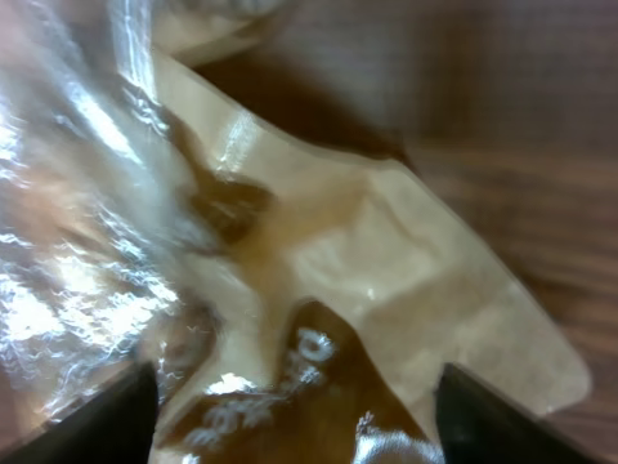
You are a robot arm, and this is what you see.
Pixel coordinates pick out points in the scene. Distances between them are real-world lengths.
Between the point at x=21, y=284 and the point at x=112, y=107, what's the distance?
3.3 inches
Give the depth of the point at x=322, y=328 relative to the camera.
4.8 inches
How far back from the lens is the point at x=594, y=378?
4.7 inches
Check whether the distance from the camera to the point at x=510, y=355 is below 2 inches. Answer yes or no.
no
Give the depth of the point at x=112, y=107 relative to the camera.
4.4 inches
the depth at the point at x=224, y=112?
4.1 inches
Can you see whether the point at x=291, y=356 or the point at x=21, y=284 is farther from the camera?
the point at x=21, y=284
